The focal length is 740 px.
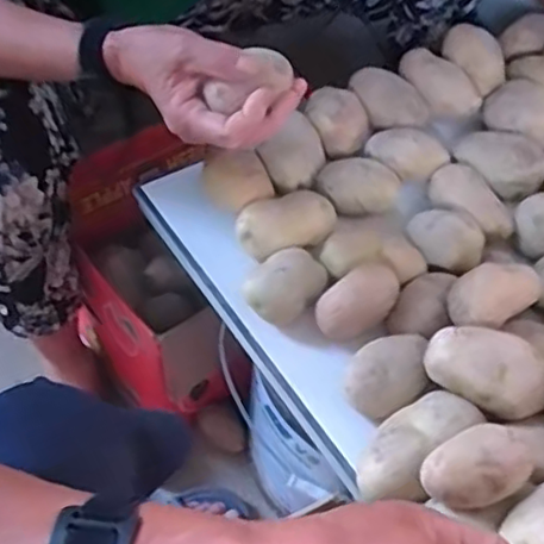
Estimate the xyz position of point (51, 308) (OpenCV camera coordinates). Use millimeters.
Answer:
(-227, 38, 758)

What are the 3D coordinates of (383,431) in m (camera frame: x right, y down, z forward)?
(0.076, 0.108, 0.501)

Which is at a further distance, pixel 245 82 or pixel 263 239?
pixel 263 239

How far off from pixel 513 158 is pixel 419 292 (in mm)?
170

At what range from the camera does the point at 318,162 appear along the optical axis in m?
0.653

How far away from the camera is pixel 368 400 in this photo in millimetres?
519

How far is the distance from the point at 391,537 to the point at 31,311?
530 millimetres

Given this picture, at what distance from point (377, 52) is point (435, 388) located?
62.8 centimetres

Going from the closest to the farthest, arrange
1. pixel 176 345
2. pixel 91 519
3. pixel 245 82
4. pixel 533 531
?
pixel 91 519, pixel 533 531, pixel 245 82, pixel 176 345

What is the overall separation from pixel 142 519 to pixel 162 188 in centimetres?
39.0

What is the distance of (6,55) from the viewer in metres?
0.609

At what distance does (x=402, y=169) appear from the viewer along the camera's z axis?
657 mm

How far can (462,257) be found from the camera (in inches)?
23.35

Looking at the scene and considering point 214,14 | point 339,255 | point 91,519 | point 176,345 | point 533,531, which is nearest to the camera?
point 91,519

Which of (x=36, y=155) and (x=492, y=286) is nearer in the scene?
(x=492, y=286)

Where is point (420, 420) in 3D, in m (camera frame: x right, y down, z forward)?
(0.099, 0.100, 0.497)

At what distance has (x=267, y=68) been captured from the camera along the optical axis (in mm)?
482

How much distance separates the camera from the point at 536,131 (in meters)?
0.695

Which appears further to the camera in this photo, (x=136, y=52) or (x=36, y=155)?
(x=36, y=155)

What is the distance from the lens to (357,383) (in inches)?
20.47

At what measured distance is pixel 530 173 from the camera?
662 mm

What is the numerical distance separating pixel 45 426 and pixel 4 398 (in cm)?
3.5

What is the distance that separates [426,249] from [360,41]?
49.6 cm
